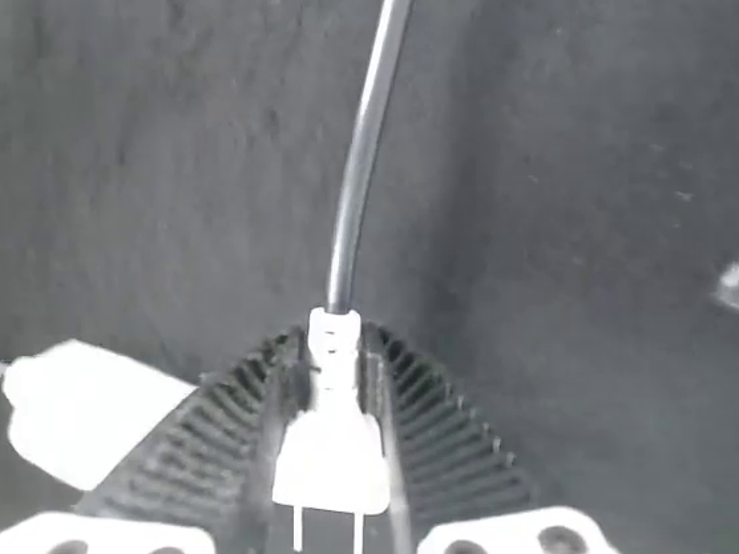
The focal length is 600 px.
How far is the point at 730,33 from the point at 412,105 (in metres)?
0.069

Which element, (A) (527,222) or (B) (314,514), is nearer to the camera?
(A) (527,222)

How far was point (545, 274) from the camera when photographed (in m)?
0.148

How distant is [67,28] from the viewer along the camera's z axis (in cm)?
14.2

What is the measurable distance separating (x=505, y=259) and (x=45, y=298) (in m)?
0.121

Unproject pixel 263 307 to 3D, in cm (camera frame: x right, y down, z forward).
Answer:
(-2.8, 0.8, 15.7)

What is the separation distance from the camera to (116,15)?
0.461 feet

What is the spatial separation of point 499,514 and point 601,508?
0.316ft

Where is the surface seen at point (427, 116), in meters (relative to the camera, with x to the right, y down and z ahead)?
(0.013, -0.038, 0.140)

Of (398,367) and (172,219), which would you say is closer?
(398,367)

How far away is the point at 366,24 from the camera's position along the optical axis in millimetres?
136

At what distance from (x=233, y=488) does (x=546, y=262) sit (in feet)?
0.308

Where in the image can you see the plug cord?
(368, 124)

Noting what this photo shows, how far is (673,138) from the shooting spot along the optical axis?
136 mm

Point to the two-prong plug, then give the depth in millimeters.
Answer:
[331,457], 129 millimeters

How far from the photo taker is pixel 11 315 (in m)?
0.165

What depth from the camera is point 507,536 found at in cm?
7.5

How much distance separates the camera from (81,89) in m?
0.146

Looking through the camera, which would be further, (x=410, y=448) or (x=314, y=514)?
(x=314, y=514)
